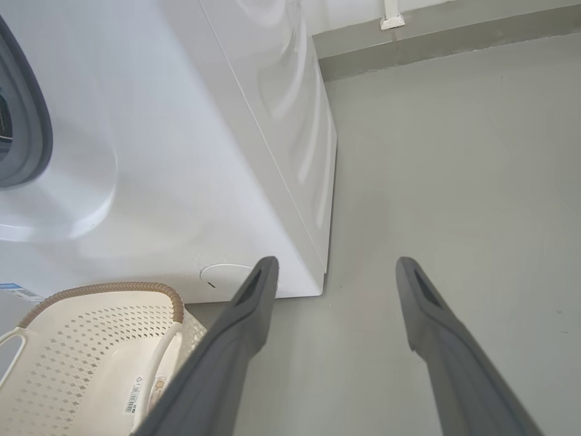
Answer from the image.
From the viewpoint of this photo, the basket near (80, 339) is 490mm away.
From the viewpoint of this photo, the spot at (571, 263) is 346mm away.
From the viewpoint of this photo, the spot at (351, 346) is 390mm away.
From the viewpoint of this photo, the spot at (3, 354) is 422mm away.
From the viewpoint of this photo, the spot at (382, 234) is 485mm away.
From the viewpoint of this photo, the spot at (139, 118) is 229mm away.
